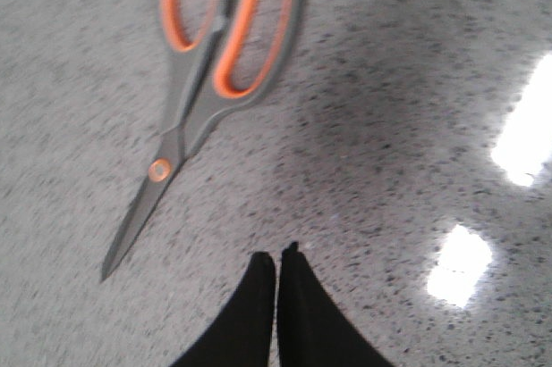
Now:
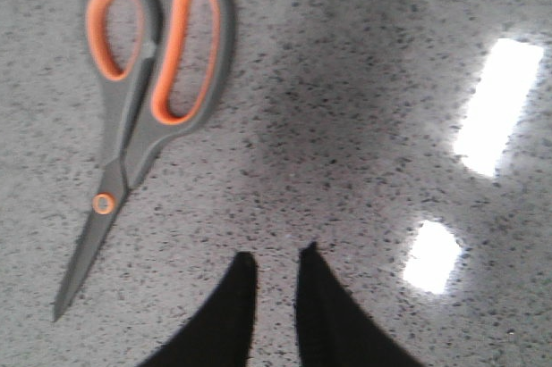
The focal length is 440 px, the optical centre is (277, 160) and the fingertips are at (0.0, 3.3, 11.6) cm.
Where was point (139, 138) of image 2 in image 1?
[199, 109]
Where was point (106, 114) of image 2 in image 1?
[170, 84]
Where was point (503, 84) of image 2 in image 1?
out of view
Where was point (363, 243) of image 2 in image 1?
[410, 230]
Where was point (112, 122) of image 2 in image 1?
[175, 92]
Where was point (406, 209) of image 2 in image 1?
[457, 199]
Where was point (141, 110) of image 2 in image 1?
[205, 81]
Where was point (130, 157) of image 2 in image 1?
[189, 126]
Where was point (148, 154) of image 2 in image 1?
[206, 124]
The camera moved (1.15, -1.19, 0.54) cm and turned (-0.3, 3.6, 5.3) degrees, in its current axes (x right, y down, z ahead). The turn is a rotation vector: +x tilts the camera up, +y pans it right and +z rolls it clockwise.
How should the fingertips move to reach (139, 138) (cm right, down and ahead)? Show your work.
Match in image 1: (199, 109)
Lens distortion: small
Corrected for the turn = (199, 109) rotated by (0.3, -3.6, -5.3) degrees = (166, 115)
Disparity in x = 166 - 139 = 27 px
Pixels from centre = 166 - 277 = -111 px
Depth = (focal length · move right - pixels from centre · move ahead) / disparity = (440 · 1.15 - (-111) · 0.54) / 27 = (506 - (-59.94)) / 27 = 565.94 / 27 = 21.0 cm
Right of the camera = (x - centre x) · depth / focal length = (139 - 277) · 21.0 / 440 = -6.6 cm
Down from the camera = (y - centre y) · depth / focal length = (138 - 160) · 21.0 / 440 = -1.1 cm
Offset = (right, down, depth) - fingertips = (-6.6, -1.1, 21.0) - (0.0, 3.3, 11.6) = (-6.6, -4.4, 9.4) cm
If I closed now, would that point be between the fingertips? no
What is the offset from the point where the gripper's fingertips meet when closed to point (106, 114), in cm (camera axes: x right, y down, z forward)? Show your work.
Match in image 1: (170, 84)
Lens distortion: small
Corrected for the turn = (170, 84) rotated by (0.3, -3.6, -5.3) degrees = (133, 92)
Disparity in x = 133 - 106 = 27 px
Pixels from centre = 133 - 277 = -144 px
Depth = (focal length · move right - pixels from centre · move ahead) / disparity = (440 · 1.15 - (-144) · 0.54) / 27 = (506 - (-77.76)) / 27 = 583.76 / 27 = 21.6 cm
Right of the camera = (x - centre x) · depth / focal length = (106 - 277) · 21.6 / 440 = -8.4 cm
Down from the camera = (y - centre y) · depth / focal length = (114 - 160) · 21.6 / 440 = -2.3 cm
Offset = (right, down, depth) - fingertips = (-8.4, -2.3, 21.6) - (0.0, 3.3, 11.6) = (-8.4, -5.6, 10.0) cm
If I closed now, would that point be between the fingertips? no
